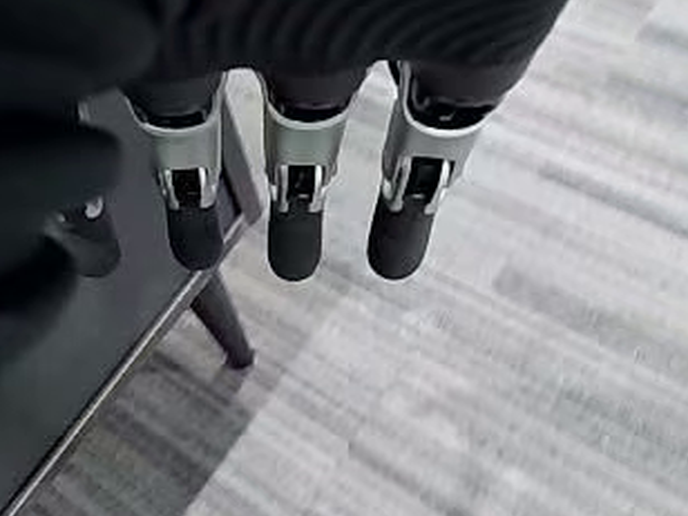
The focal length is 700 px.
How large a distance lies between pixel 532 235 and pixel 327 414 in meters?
0.254

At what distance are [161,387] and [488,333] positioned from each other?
307 mm

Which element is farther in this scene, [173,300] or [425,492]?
[425,492]

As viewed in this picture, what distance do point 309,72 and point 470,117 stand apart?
0.053 meters

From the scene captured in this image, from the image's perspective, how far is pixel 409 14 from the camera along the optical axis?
0.089 metres

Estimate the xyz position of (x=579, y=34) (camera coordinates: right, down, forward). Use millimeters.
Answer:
(233, -221, 800)

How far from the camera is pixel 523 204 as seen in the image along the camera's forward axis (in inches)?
27.99

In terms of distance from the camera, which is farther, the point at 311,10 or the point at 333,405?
the point at 333,405

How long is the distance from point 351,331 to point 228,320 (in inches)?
5.55

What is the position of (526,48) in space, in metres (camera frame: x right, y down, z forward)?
(0.023, -0.027, 0.103)

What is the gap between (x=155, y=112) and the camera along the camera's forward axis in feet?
0.458

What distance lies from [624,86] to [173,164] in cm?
69.4

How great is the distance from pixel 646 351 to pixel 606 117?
242 millimetres

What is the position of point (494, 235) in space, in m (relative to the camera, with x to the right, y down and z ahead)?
(0.138, -0.018, 0.697)

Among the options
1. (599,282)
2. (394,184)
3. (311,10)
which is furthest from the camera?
(599,282)

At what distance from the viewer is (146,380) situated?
0.655m

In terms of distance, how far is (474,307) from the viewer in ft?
2.179

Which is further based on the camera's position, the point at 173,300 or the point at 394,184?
the point at 173,300

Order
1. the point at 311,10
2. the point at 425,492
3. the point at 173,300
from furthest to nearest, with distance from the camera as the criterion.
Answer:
the point at 425,492, the point at 173,300, the point at 311,10

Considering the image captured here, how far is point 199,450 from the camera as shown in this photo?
61.7cm

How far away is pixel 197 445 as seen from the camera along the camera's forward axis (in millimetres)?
620

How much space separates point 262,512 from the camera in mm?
587

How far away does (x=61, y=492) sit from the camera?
0.608m
